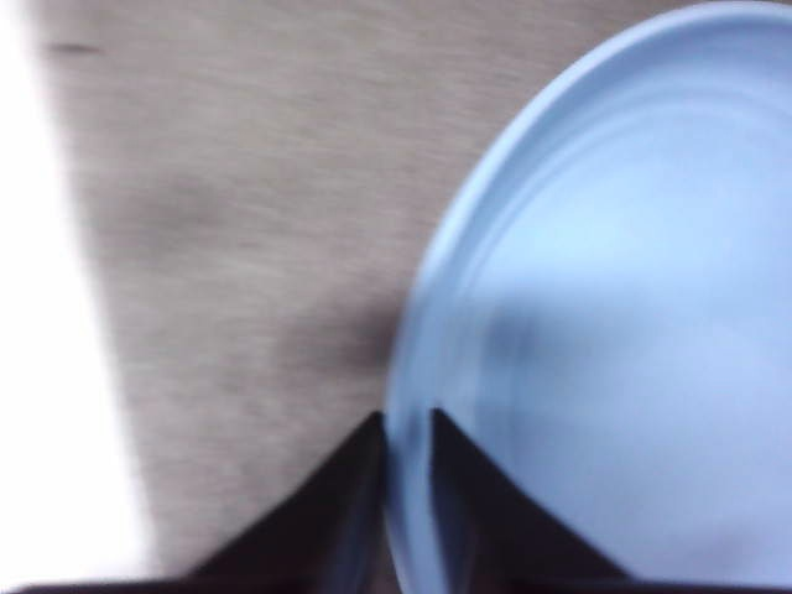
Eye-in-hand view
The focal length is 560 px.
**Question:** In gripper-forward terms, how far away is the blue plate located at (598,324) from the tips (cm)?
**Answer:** Approximately 3.3 centimetres

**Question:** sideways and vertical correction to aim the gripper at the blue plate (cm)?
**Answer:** Right 5.1 centimetres and up 1.0 centimetres

